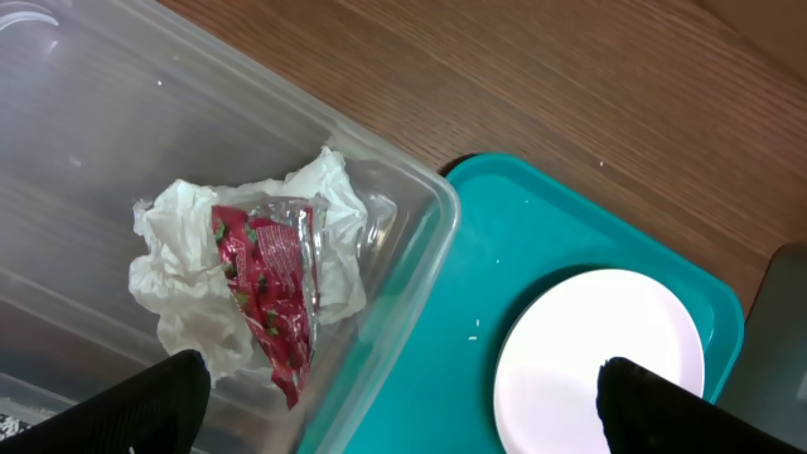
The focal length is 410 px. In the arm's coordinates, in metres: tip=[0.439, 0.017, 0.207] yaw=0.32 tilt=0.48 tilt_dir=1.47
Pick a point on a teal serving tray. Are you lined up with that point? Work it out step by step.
Teal serving tray: at (536, 235)
Going straight down, the gripper lands at: (347, 273)
Error right in the image ≈ 0.153 m
Error up in the image ≈ 0.022 m
Image right, in the arm's axes = (cos(yaw), sin(yaw)) = (cos(0.32), sin(0.32)) = (0.949, 0.315)
Image up, in the arm's axes = (-sin(yaw), cos(yaw)) = (-0.315, 0.949)
Move = error right · image right + error up · image up = 0.153 · (0.949, 0.315) + 0.022 · (-0.315, 0.949) = (0.138, 0.069) m
Target = tip + move = (0.439, 0.017) + (0.138, 0.069) = (0.577, 0.086) m
Distance to move = √(0.138² + 0.069²) = 0.154 m
Lined up (within 0.02 m)? 0.154 ≥ 0.02, so no
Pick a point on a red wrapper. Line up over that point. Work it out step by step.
Red wrapper: at (270, 233)
Going straight down, the gripper lands at: (347, 273)
Error right in the image ≈ -0.046 m
Error up in the image ≈ 0.026 m
Image right, in the arm's axes = (cos(yaw), sin(yaw)) = (cos(0.32), sin(0.32)) = (0.949, 0.315)
Image up, in the arm's axes = (-sin(yaw), cos(yaw)) = (-0.315, 0.949)
Move = error right · image right + error up · image up = -0.046 · (0.949, 0.315) + 0.026 · (-0.315, 0.949) = (-0.052, 0.010) m
Target = tip + move = (0.439, 0.017) + (-0.052, 0.010) = (0.387, 0.027) m
Distance to move = √((-0.052)² + 0.010²) = 0.053 m
Lined up before moving (within 0.02 m)? 0.053 ≥ 0.02, so no
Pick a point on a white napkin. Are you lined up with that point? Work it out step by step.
White napkin: at (178, 283)
Going straight down, the gripper lands at: (347, 273)
Error right in the image ≈ -0.102 m
Error up in the image ≈ -0.004 m
Image right, in the arm's axes = (cos(yaw), sin(yaw)) = (cos(0.32), sin(0.32)) = (0.949, 0.315)
Image up, in the arm's axes = (-sin(yaw), cos(yaw)) = (-0.315, 0.949)
Move = error right · image right + error up · image up = -0.102 · (0.949, 0.315) + (-0.004) · (-0.315, 0.949) = (-0.096, -0.036) m
Target = tip + move = (0.439, 0.017) + (-0.096, -0.036) = (0.343, -0.019) m
Distance to move = √((-0.096)² + (-0.036)²) = 0.103 m
Lined up (within 0.02 m)? 0.103 ≥ 0.02, so no
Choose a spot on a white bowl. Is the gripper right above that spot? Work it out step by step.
White bowl: at (609, 314)
Going straight down, the gripper lands at: (347, 273)
Error right in the image ≈ 0.217 m
Error up in the image ≈ -0.044 m
Image right, in the arm's axes = (cos(yaw), sin(yaw)) = (cos(0.32), sin(0.32)) = (0.949, 0.315)
Image up, in the arm's axes = (-sin(yaw), cos(yaw)) = (-0.315, 0.949)
Move = error right · image right + error up · image up = 0.217 · (0.949, 0.315) + (-0.044) · (-0.315, 0.949) = (0.220, 0.027) m
Target = tip + move = (0.439, 0.017) + (0.220, 0.027) = (0.659, 0.044) m
Distance to move = √(0.220² + 0.027²) = 0.222 m
Lined up (within 0.02 m)? 0.222 ≥ 0.02, so no
